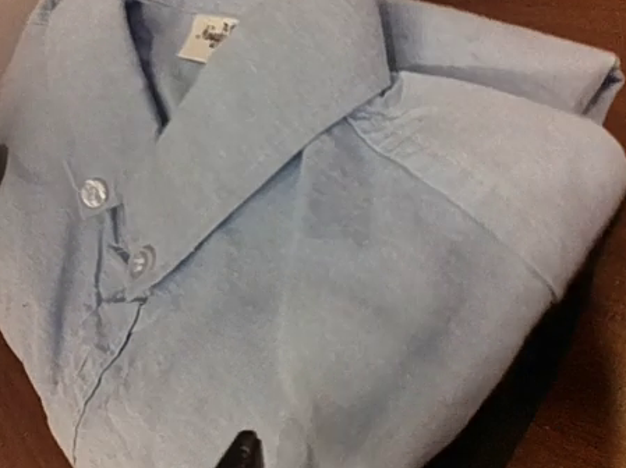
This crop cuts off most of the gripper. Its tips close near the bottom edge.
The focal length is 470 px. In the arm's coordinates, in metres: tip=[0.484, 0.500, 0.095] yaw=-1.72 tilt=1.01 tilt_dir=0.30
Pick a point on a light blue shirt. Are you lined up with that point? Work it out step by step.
Light blue shirt: at (317, 259)
Spot straight below the gripper: (353, 450)
Gap right in the picture: about -0.013 m
Gap up in the picture: about 0.052 m
Picture right, in the arm's axes = (cos(yaw), sin(yaw)) = (cos(-1.72), sin(-1.72)) = (-0.149, -0.989)
Picture up, in the arm's axes = (-sin(yaw), cos(yaw)) = (0.989, -0.149)
Move = gap right * picture right + gap up * picture up = -0.013 * (-0.149, -0.989) + 0.052 * (0.989, -0.149) = (0.053, 0.005) m
New position = tip + move = (0.484, 0.500) + (0.053, 0.005) = (0.537, 0.505) m
Length of the move = sqrt(0.053^2 + 0.005^2) = 0.053 m
Lined up (within 0.02 m)? 0.053 >= 0.02, so no
